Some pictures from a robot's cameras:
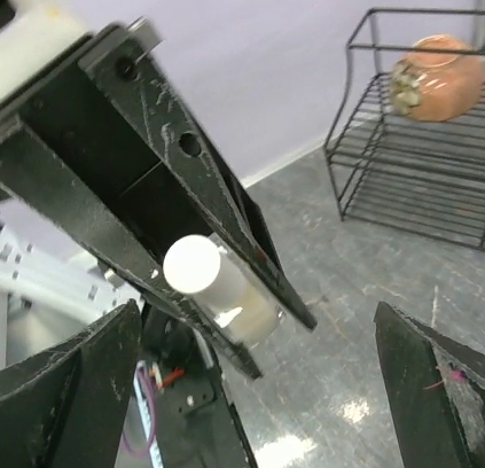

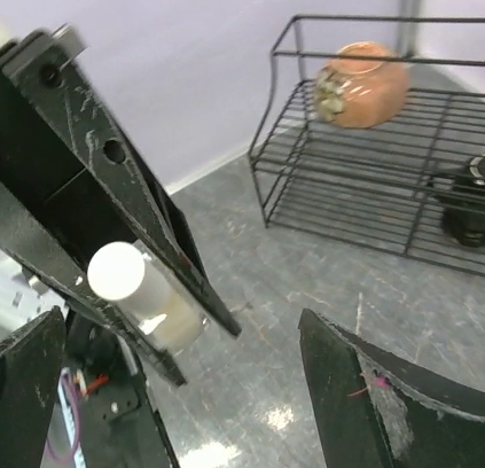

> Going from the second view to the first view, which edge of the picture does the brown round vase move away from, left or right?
Left
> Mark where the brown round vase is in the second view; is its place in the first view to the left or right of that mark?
Right
